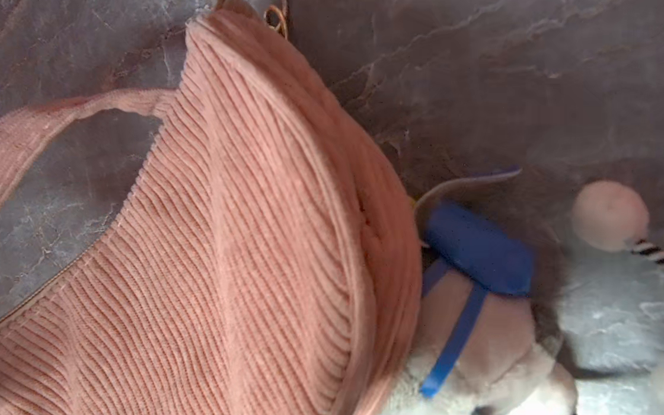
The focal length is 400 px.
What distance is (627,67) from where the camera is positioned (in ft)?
0.419

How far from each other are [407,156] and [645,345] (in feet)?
0.374

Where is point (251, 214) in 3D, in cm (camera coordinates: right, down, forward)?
(-2.7, 0.3, 14.2)

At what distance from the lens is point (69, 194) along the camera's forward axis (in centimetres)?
32.8

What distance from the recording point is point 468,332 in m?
0.119

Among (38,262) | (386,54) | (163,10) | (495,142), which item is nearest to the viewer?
(495,142)

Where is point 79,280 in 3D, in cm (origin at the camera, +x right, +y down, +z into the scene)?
(-10.8, 3.1, 18.8)

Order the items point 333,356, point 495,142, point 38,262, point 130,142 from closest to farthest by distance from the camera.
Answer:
point 333,356 < point 495,142 < point 130,142 < point 38,262

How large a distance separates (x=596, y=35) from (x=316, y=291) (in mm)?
126

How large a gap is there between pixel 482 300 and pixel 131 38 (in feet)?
0.845

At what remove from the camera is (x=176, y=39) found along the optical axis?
250 millimetres

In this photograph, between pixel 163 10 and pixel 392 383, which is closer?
pixel 392 383

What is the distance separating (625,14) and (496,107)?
49mm

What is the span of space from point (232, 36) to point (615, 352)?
6.81 inches

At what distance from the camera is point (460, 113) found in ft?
0.527

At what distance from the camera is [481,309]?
0.120 m

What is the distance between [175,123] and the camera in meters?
0.175

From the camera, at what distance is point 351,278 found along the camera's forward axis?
11.7cm

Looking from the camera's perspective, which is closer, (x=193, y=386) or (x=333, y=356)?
(x=333, y=356)

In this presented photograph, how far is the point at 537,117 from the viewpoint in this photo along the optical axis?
14.4 centimetres

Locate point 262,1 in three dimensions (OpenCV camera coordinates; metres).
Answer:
(-0.032, -0.094, 0.214)

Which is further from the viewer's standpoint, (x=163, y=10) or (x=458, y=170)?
(x=163, y=10)

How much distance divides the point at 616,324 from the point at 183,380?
17.1 centimetres
